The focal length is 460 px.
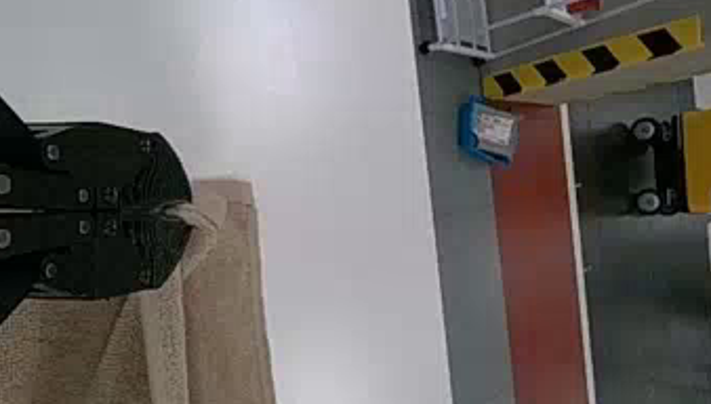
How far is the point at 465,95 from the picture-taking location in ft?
6.569

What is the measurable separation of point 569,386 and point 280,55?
276.8 centimetres

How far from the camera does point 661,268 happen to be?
396.8 cm

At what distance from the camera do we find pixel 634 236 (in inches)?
138.18

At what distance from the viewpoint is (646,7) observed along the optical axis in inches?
62.15

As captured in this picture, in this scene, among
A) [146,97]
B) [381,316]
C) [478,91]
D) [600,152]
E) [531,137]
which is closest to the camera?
[146,97]

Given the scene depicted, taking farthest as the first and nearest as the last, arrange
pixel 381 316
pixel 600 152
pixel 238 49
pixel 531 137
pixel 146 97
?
pixel 600 152
pixel 531 137
pixel 381 316
pixel 238 49
pixel 146 97

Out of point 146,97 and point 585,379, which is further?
point 585,379

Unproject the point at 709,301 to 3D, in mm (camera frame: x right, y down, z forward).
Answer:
(3981, 1126, 5162)

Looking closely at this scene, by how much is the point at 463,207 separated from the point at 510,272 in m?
0.485

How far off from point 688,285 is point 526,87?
12.726ft

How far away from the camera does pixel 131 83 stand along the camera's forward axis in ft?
0.952

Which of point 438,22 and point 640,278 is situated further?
point 640,278

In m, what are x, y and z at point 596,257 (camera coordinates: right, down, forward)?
(1.549, 0.360, 2.958)

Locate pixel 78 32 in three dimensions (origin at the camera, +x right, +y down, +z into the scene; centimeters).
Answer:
(-16.8, -10.3, 27.2)

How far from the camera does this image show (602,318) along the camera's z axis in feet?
9.778

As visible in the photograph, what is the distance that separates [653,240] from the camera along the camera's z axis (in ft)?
12.681

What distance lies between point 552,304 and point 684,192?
166.8 centimetres

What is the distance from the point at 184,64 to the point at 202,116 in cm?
3.8

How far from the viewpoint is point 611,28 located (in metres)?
1.669

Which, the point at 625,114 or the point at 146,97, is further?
the point at 625,114

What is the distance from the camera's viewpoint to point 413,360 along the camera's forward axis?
1.449 ft

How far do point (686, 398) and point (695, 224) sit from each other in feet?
5.955
